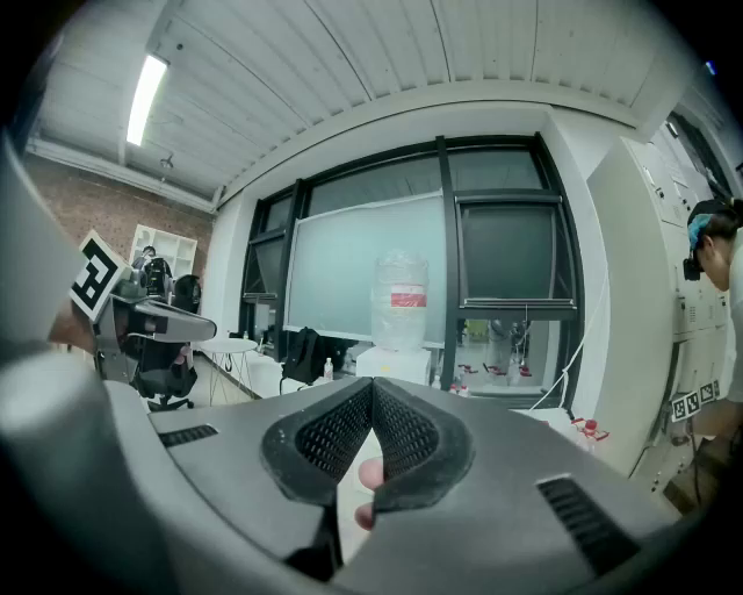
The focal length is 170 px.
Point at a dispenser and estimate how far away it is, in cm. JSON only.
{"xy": [392, 363], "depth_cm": 67.6}
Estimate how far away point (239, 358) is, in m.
1.640
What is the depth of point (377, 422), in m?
0.092
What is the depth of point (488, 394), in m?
1.037
